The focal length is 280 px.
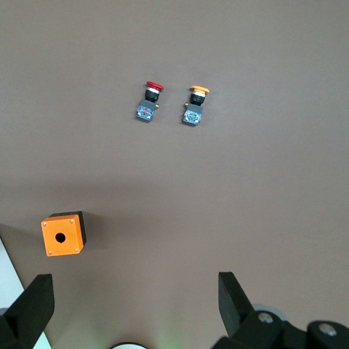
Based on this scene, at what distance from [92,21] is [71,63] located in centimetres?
9.7

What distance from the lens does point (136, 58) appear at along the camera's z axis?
1.936 ft

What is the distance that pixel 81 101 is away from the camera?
0.597 m

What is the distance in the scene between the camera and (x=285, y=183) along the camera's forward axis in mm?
647

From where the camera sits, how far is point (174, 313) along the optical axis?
2.226ft

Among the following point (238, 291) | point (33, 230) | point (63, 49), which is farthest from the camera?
point (33, 230)

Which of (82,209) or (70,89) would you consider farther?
(82,209)

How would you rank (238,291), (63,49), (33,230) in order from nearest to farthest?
(238,291), (63,49), (33,230)

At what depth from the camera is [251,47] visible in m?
0.600

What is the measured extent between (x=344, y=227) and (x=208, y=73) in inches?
18.42

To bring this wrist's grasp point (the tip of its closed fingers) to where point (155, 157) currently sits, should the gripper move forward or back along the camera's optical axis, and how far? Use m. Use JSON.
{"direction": "forward", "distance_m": 0.461}

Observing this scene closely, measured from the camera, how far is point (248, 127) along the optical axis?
24.57 inches

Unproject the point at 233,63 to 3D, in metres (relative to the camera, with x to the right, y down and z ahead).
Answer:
(0.123, -0.234, 0.603)

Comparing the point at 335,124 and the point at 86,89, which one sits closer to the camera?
the point at 86,89

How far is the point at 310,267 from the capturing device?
0.679 m

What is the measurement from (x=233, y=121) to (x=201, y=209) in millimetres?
208

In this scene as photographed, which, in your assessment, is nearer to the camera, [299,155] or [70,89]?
[70,89]

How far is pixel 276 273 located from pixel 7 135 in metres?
0.694

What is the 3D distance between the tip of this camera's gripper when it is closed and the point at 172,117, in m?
0.487

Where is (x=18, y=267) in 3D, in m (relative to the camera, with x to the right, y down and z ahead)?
(-0.372, 0.221, 0.641)

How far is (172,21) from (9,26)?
1.124ft

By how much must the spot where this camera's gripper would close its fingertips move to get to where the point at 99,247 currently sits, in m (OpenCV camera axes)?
(-0.152, 0.109, 0.483)

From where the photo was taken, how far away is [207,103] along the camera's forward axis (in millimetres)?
612

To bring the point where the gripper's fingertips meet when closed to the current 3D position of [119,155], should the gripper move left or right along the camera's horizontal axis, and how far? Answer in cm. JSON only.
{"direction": "left", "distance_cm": 10.0}

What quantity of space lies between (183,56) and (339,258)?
58.3cm

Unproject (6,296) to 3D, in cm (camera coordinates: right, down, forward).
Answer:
(-36.1, 26.3, 57.5)

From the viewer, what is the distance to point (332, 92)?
623mm
